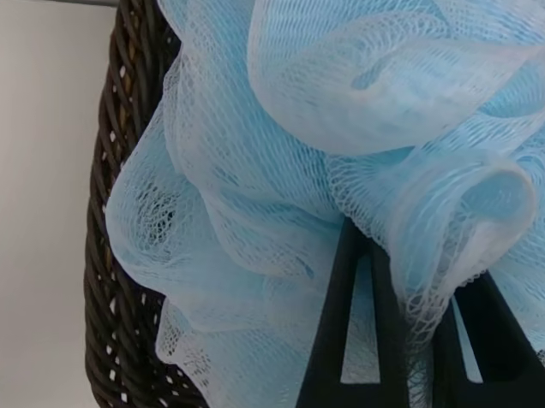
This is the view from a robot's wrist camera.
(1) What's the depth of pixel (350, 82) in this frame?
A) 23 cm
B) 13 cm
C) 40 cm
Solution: B)
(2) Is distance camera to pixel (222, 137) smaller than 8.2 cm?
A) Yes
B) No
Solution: B)
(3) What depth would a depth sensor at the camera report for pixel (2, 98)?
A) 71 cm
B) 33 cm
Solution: B)
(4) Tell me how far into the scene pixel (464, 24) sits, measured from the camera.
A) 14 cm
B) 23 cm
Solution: A)
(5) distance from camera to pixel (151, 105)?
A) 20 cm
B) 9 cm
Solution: A)
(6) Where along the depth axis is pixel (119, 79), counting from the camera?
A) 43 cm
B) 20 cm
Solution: B)
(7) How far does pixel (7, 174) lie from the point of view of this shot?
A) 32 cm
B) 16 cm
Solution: A)
